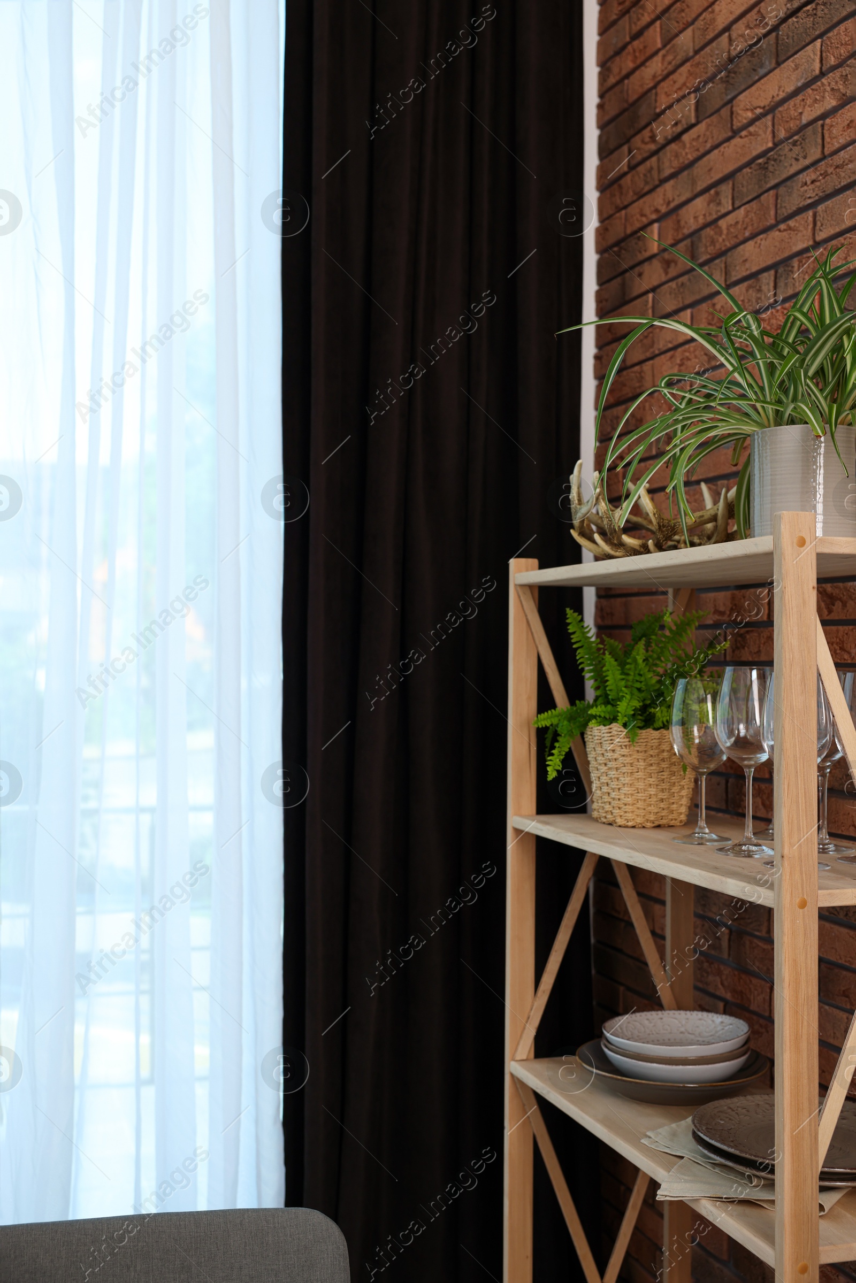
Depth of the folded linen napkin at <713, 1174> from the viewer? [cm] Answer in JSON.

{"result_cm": 195.7}

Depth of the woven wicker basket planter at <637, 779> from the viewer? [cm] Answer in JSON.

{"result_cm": 228.6}

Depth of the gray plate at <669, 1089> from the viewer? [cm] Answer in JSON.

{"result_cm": 215.1}

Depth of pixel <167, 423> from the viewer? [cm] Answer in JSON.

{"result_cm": 266.1}

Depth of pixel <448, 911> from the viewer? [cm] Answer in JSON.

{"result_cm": 274.4}

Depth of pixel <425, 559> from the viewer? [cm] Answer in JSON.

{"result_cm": 275.0}

